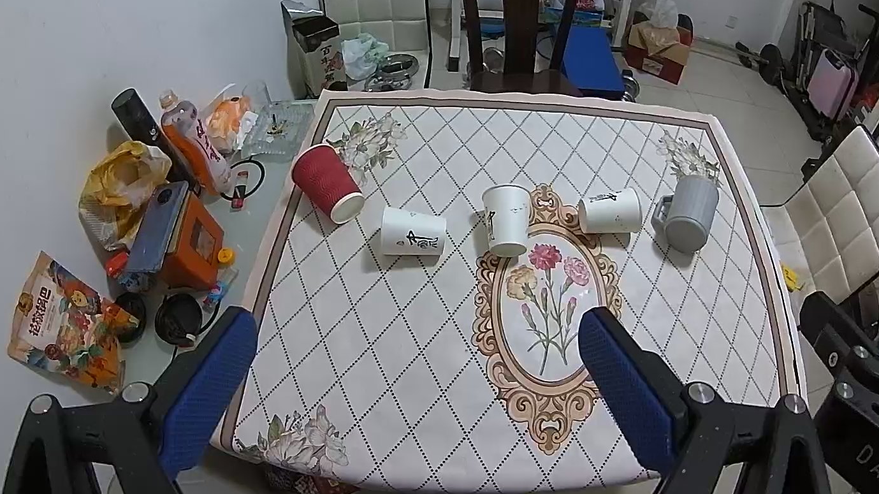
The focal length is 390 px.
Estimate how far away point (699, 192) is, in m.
0.498
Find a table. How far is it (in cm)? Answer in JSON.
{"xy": [348, 399], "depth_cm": 44.8}
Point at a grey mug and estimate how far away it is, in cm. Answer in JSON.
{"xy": [688, 211], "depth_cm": 48.7}
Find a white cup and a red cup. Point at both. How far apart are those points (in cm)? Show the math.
White cup: pixel (412, 232), depth ≈ 53.1 cm
Red cup: pixel (326, 190), depth ≈ 58.4 cm
Gap in the image plane ≈ 14.2 cm
Depth gap = 58.4 - 53.1 = 5.3 cm
Distance = sqrt(gap in the image plane^2 + depth gap^2) = sqrt(14.2^2 + 5.3^2) = 15.2 cm
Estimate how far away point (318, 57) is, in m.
1.149
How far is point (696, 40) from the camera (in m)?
2.119
